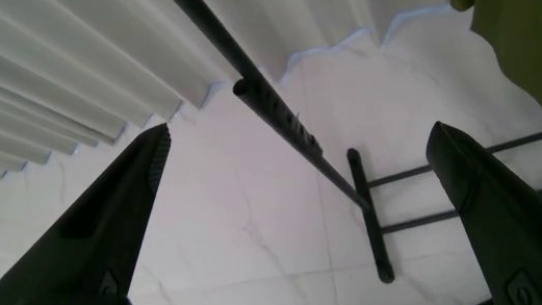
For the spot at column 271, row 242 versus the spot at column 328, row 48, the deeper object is the spot at column 328, row 48.
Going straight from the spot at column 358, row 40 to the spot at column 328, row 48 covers 119 millimeters.
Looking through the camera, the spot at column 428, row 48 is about 1146 millimeters away.
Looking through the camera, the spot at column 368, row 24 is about 1187 millimeters away.
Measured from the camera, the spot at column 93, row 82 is 1274 millimeters away.
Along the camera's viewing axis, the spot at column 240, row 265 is 1145 millimeters out.
